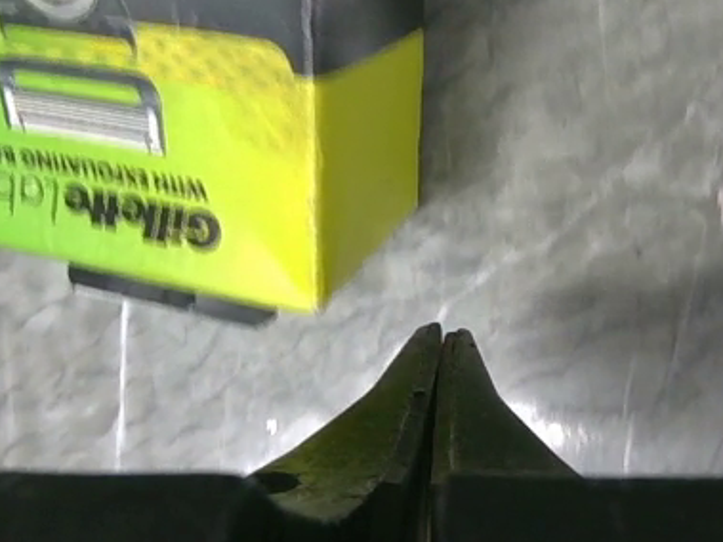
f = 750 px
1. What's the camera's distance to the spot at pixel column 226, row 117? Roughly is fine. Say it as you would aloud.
thirteen centimetres
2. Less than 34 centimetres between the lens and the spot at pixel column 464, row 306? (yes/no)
yes
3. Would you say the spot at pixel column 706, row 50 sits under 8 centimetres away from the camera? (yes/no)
no
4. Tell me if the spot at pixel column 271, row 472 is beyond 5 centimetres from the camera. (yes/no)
yes
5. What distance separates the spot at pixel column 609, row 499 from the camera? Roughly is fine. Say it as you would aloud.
three centimetres
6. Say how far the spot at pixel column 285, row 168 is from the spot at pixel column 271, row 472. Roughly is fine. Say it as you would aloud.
six centimetres
